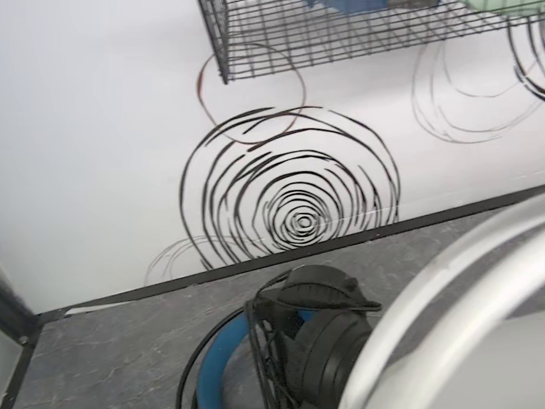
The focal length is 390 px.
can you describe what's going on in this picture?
a pair of black headphones with a cable rests on a grey marbled surface, next to something blue and curved. behind it is a white panel decorated with sketchy black, grey and red circles, with a dark wire basket or rack at the top. a blurry white curved object fills the lower right corner.

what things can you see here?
i can see black headphones with a cable, a blue curved object, a dark wire basket or rack, a white panel with circle patterns, a grey surface and a white curved object.

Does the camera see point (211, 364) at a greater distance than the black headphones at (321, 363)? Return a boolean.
True

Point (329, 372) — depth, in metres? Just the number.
0.339

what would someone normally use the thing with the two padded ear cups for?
it's normally worn over the ears to listen to audio.

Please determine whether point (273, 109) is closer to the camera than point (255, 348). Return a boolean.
False

